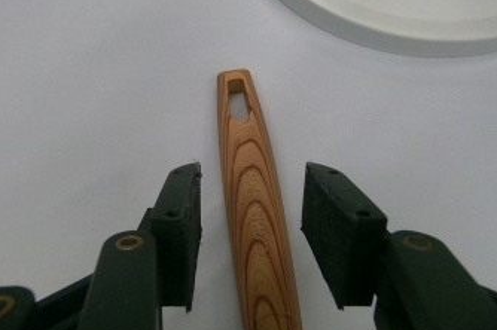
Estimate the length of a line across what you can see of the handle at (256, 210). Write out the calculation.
True size ~ 2.3 cm
Edge pixels: (226, 215), (283, 207)
Apparent size = sqrt((283 - 226)**2 + (215 - 207)**2) = 58 px
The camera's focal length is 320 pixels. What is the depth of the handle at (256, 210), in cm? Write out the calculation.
Depth = focal length * true size / apparent size = 320 * 2.3 / 58 = 12.7 cm
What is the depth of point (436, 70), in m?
0.15
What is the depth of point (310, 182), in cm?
9.4
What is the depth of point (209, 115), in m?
0.15
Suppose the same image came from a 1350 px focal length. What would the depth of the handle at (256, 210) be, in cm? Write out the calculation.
Depth = focal length * true size / apparent size = 1350 * 2.3 / 58 = 53.5 cm
